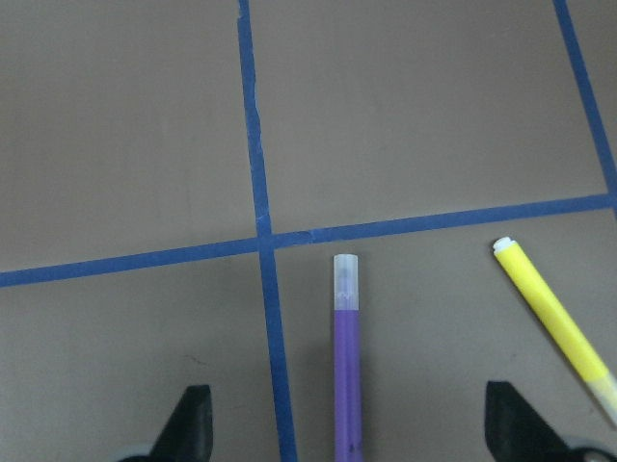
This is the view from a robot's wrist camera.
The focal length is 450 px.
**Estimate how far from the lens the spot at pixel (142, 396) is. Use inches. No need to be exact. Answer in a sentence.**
The camera sees the spot at pixel (142, 396) at a depth of 11 inches.

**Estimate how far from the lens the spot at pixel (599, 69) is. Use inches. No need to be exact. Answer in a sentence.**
The camera sees the spot at pixel (599, 69) at a depth of 12 inches.

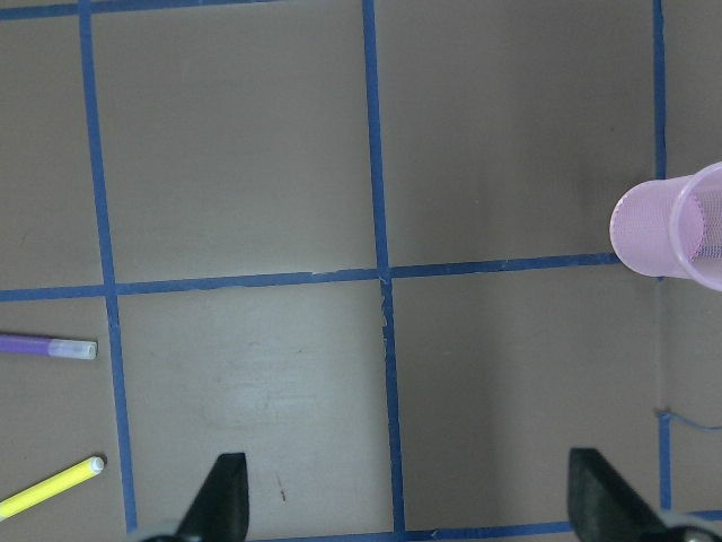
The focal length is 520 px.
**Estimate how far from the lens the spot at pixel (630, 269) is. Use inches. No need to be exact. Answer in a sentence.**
The camera sees the spot at pixel (630, 269) at a depth of 18 inches.

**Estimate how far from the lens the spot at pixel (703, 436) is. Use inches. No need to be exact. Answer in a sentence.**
The camera sees the spot at pixel (703, 436) at a depth of 18 inches.

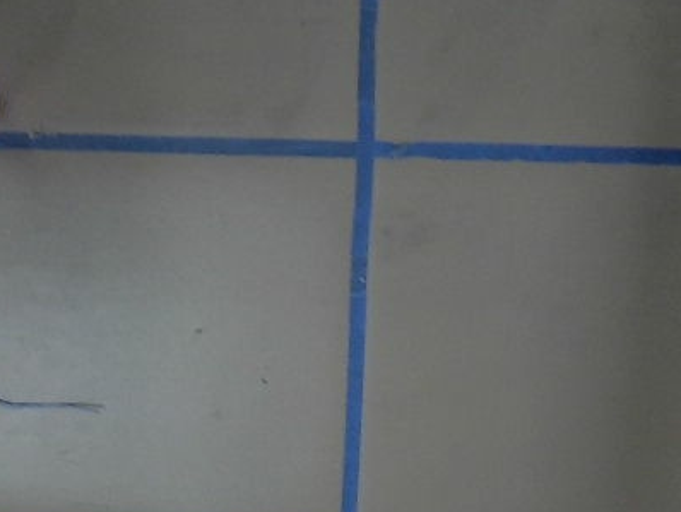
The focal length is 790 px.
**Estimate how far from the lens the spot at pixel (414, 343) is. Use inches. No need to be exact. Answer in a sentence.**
The camera sees the spot at pixel (414, 343) at a depth of 19 inches.

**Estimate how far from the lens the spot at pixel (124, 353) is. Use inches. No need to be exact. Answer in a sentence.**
The camera sees the spot at pixel (124, 353) at a depth of 19 inches.

